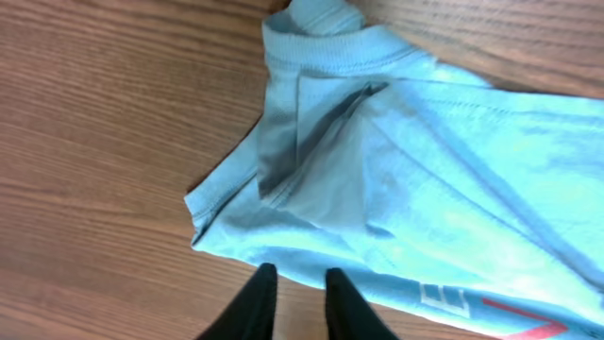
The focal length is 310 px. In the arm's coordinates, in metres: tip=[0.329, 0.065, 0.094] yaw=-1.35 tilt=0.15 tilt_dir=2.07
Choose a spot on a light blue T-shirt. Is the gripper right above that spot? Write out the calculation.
Light blue T-shirt: at (410, 176)
Spot straight below the gripper: (323, 159)
Gap right in the picture ≈ 0.047 m
Gap up in the picture ≈ -0.008 m
Picture right, in the arm's axes = (cos(yaw), sin(yaw)) = (cos(-1.35), sin(-1.35)) = (0.219, -0.976)
Picture up, in the arm's axes = (-sin(yaw), cos(yaw)) = (0.976, 0.219)
Move = gap right · picture right + gap up · picture up = 0.047 · (0.219, -0.976) + (-0.008) · (0.976, 0.219) = (0.002, -0.048) m
Target = tip + move = (0.329, 0.065) + (0.002, -0.048) = (0.331, 0.017) m
Distance to move = √(0.002² + (-0.048)²) = 0.048 m
Lined up (within 0.02 m)? 0.048 ≥ 0.02, so no
